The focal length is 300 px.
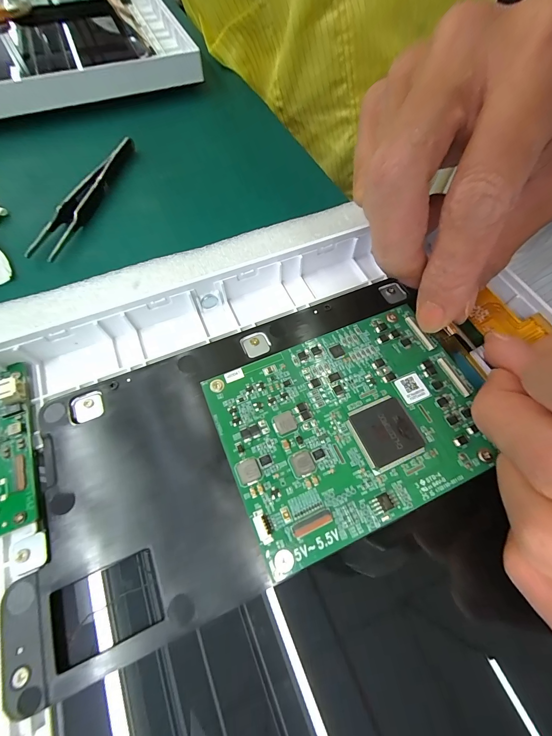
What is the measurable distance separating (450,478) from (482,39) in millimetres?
133

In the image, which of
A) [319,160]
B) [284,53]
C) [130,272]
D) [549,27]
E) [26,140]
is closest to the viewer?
[549,27]

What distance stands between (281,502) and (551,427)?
75 mm

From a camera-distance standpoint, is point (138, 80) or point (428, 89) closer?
point (428, 89)

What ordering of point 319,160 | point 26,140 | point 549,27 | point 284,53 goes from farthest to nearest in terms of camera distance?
point 319,160 → point 284,53 → point 26,140 → point 549,27

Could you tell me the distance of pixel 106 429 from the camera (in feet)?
0.37

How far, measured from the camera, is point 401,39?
26.8 centimetres

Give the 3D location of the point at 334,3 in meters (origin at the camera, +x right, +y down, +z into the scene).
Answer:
(0.044, -0.277, 0.230)

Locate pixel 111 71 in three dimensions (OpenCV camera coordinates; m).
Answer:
(-0.124, -0.224, 0.230)

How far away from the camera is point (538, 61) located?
0.08 meters

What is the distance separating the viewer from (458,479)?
101 millimetres

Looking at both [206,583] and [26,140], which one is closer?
[206,583]

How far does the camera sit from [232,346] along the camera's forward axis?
0.13 m

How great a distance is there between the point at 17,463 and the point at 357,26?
0.37m

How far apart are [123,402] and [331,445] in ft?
0.26

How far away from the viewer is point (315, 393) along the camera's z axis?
4.52 inches

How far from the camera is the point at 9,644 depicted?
8.5 cm

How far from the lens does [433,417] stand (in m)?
0.11

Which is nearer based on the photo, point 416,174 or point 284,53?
point 416,174

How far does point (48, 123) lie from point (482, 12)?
287mm

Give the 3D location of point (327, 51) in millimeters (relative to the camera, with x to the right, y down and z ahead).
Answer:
(43, -264, 254)

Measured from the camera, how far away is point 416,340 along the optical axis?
0.12m
